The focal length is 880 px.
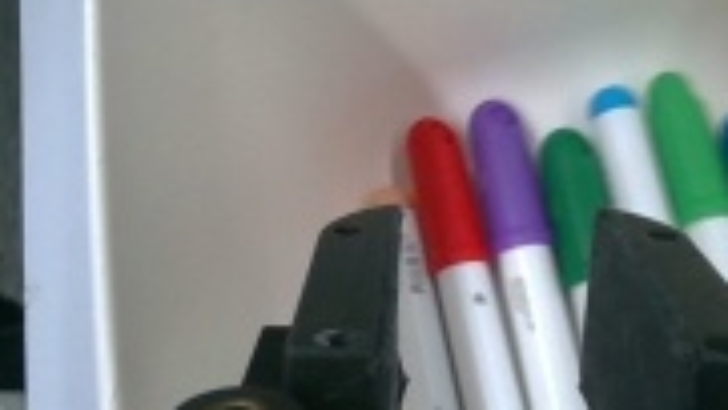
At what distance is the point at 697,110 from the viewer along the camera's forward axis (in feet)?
0.77

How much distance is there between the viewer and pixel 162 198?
0.13 meters

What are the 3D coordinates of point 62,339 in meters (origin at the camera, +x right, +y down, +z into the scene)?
(-0.091, 0.041, 0.271)

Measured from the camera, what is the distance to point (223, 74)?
0.541 feet

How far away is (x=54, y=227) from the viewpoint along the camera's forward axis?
0.29 m

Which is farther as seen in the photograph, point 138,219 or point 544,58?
point 544,58

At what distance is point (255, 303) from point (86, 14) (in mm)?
55

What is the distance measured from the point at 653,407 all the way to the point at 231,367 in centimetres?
6.8

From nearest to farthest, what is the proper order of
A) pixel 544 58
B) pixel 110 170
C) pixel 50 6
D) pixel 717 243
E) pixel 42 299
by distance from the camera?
pixel 110 170 → pixel 717 243 → pixel 544 58 → pixel 42 299 → pixel 50 6

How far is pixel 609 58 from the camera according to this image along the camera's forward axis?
0.25 m

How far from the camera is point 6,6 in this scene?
1.24 meters

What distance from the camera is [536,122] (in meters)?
0.25

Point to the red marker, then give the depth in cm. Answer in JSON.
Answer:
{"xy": [480, 335], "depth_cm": 22.0}

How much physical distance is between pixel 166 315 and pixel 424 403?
0.12 m

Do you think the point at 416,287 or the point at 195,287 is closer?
the point at 195,287

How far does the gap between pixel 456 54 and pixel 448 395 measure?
0.09 m

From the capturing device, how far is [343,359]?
0.238 feet

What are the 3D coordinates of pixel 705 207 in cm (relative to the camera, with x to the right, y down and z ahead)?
(8.9, 0.1, 22.2)
